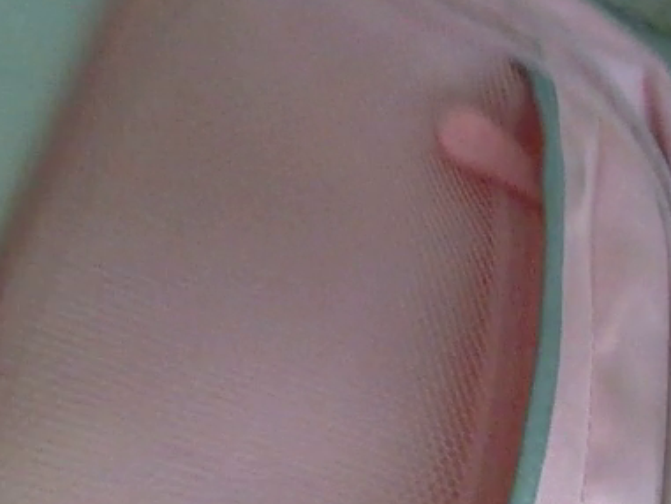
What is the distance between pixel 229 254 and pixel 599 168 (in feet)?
0.318

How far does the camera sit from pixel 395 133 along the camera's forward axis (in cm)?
16.1

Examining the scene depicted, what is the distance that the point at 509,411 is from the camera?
144 mm

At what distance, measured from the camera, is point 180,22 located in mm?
153

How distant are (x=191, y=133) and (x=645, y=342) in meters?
0.117

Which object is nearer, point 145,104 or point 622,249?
point 145,104

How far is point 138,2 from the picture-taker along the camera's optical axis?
0.499ft

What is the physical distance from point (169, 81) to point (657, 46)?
0.306 metres

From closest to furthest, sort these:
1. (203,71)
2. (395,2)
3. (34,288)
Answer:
1. (34,288)
2. (203,71)
3. (395,2)

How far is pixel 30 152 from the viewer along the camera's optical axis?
0.136 meters

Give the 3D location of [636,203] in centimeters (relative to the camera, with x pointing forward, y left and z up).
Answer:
(17.5, -7.9, 1.3)

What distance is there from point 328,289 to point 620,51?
132 millimetres

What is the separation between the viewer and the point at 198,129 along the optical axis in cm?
14.6

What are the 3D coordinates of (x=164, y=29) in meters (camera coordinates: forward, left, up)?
(0.152, 0.036, 0.047)

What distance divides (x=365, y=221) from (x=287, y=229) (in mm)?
18

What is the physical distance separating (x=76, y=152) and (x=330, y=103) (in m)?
0.054

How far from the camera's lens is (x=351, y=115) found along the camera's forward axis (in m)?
0.158

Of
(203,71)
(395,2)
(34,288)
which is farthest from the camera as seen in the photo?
(395,2)

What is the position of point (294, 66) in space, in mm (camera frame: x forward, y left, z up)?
(157, 9, 41)

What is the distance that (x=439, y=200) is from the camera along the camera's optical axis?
0.159 metres

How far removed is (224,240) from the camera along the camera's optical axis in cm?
14.1

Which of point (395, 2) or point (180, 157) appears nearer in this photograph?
point (180, 157)

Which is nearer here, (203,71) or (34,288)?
(34,288)
